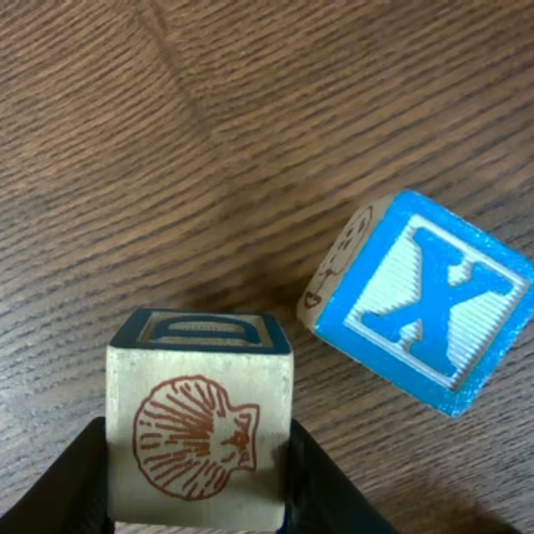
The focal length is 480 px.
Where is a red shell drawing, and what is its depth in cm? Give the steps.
Pixel: (193, 430)
Endpoints: (134, 434), (254, 441)
Apparent span = sqrt((254 - 134)**2 + (441 - 434)**2) = 120 px
Physical span ~ 1.9 cm
Distance from the camera = focal length * physical span / apparent span = 480 * 1.9 / 120 = 7.6 cm
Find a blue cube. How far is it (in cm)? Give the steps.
Pixel: (424, 295)
Endpoints: (375, 371), (468, 222)
Apparent span = sqrt((468 - 375)**2 + (371 - 222)**2) = 176 px
Physical span ~ 2.9 cm
Distance from the camera = focal length * physical span / apparent span = 480 * 2.9 / 176 = 7.9 cm
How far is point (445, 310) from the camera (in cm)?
8.1
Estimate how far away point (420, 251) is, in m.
0.08
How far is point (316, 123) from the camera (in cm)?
11.2
